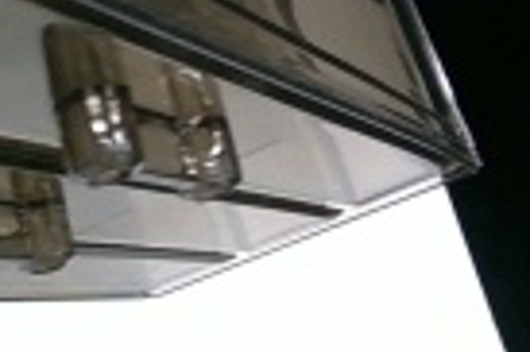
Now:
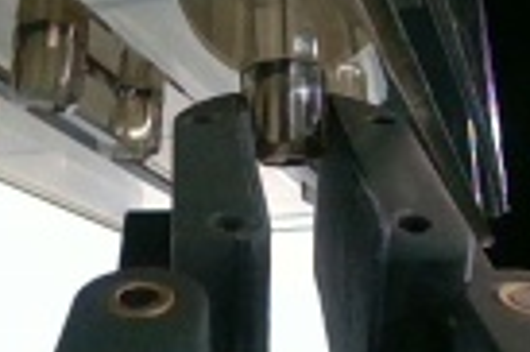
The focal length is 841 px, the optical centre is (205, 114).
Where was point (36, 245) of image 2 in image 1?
[48, 341]
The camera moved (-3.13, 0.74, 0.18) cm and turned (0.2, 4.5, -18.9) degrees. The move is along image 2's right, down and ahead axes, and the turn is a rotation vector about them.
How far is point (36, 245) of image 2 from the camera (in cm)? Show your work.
In image 1: (48, 341)
Lens distortion: small
Without the rotation = (48, 341) rotated by (-0.2, -4.5, 18.9) degrees = (-88, 273)
Disparity in x = -88 - 36 = -124 px
Pixels from centre = -88 - 205 = -293 px
Depth = (focal length * move right - pixels from centre * move ahead) / disparity = (841 * (-3.13) - (-293) * 0.18) / (-124) = (-2632.33 - (-52.74)) / (-124) = -2579.59 / (-124) = 20.8 cm
